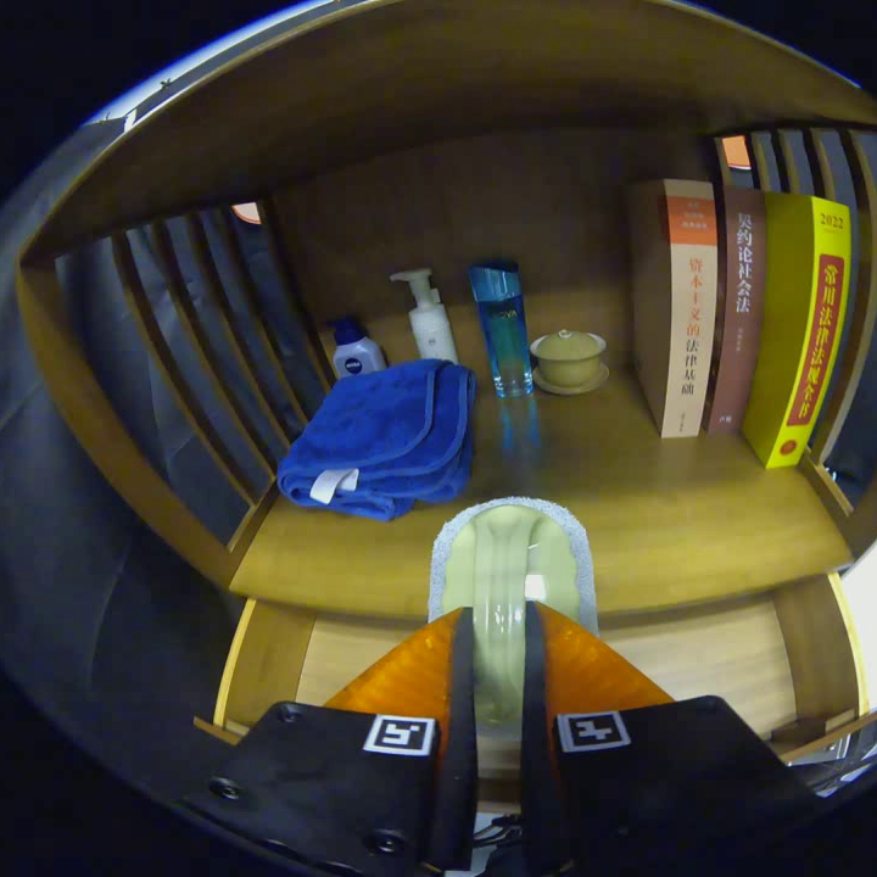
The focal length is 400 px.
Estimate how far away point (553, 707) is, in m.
0.07
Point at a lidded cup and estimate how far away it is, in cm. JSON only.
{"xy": [569, 359], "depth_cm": 41.2}
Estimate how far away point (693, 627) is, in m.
0.33
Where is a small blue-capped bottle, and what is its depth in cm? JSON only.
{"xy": [357, 351], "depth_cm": 46.8}
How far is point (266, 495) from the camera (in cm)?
38.5
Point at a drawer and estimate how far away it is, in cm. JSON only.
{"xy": [714, 658], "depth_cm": 29.2}
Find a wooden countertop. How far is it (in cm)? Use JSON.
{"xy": [677, 518], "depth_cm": 29.7}
